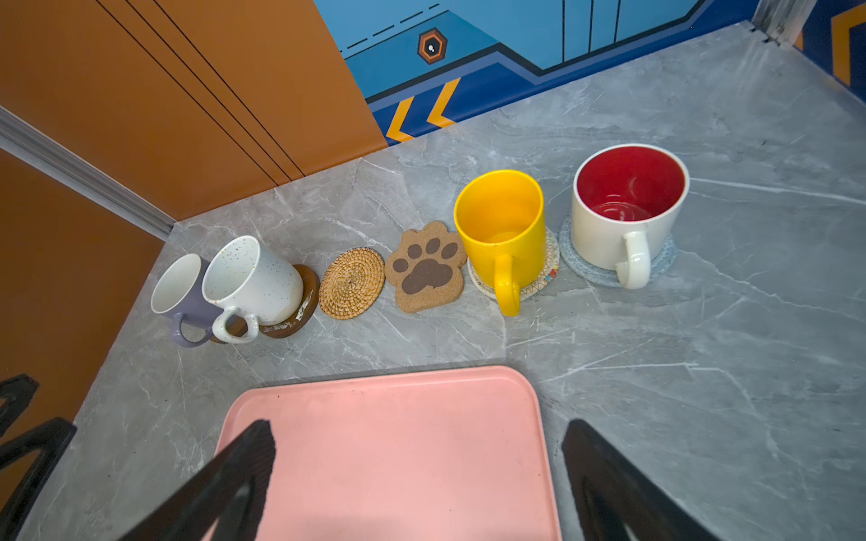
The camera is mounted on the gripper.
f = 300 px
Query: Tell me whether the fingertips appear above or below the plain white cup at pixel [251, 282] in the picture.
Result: Below.
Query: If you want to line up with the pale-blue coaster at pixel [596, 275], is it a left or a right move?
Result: Right.
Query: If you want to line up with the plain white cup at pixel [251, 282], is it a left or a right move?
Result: Left.
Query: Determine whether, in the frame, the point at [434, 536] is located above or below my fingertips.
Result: Below.
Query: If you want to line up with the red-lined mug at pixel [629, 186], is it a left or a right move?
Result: Right.
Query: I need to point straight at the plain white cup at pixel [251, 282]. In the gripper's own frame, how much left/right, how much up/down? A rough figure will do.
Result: Left 20 cm, then down 10 cm.
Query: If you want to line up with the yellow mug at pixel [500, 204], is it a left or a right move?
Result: Right.
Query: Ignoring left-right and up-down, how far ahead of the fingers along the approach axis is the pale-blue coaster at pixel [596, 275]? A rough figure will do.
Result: Roughly 21 cm.
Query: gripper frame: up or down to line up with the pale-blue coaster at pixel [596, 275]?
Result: Down.
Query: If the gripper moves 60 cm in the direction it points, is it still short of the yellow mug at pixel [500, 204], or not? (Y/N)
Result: N
